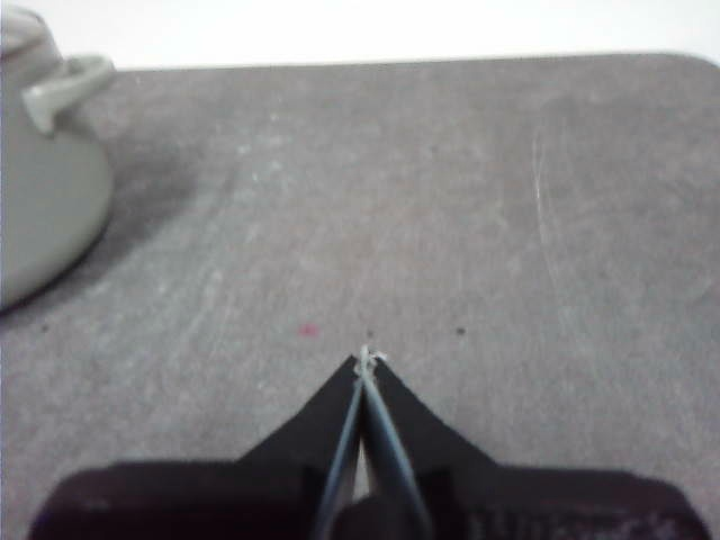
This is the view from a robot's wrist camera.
pixel <646, 306> range from camera:
30.0 cm
nearer to lens (pixel <271, 290> / pixel <663, 77>):
pixel <271, 290>
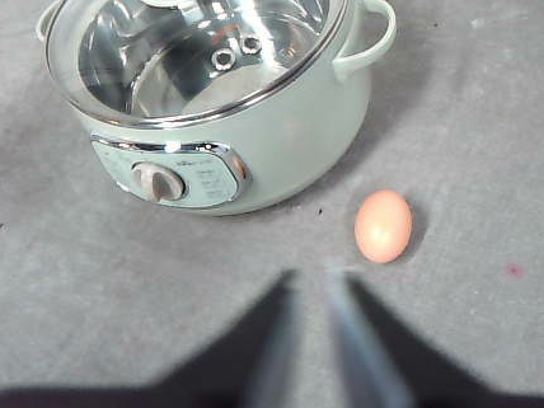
pixel <299, 381> range from camera:
40.9 cm
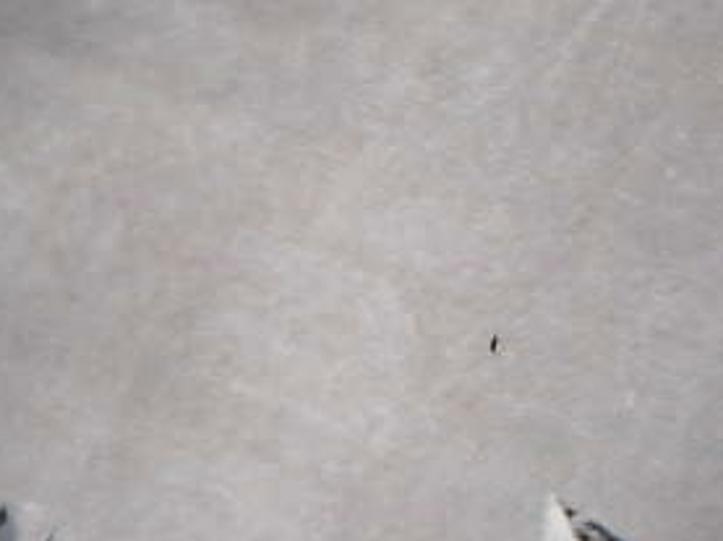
pixel <165, 484> range from camera:
38.1 cm
